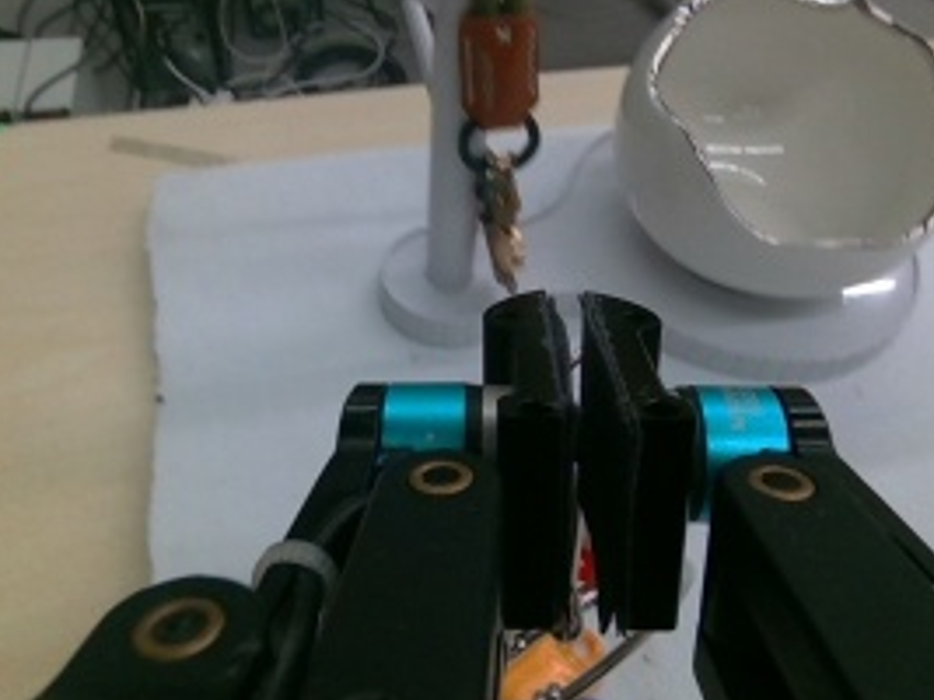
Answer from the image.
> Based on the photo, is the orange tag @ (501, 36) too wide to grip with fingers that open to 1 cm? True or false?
true
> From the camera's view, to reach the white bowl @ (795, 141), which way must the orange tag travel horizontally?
right
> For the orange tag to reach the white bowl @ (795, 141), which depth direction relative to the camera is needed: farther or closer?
farther
